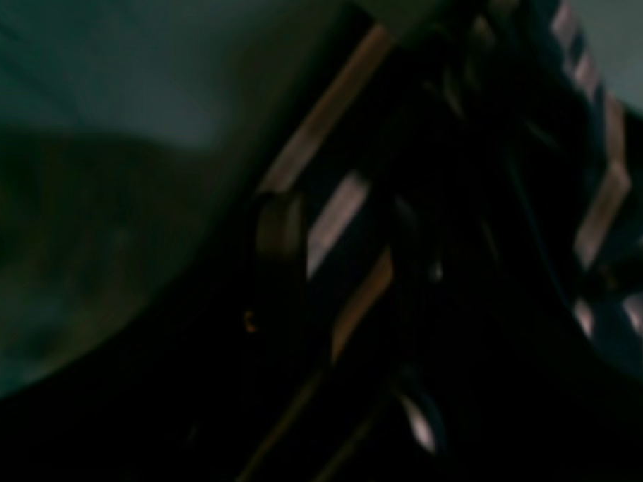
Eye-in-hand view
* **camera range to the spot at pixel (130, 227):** 18 cm.
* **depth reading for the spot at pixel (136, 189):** 17 cm.
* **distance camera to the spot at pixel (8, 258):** 18 cm.
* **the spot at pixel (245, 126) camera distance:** 17 cm.
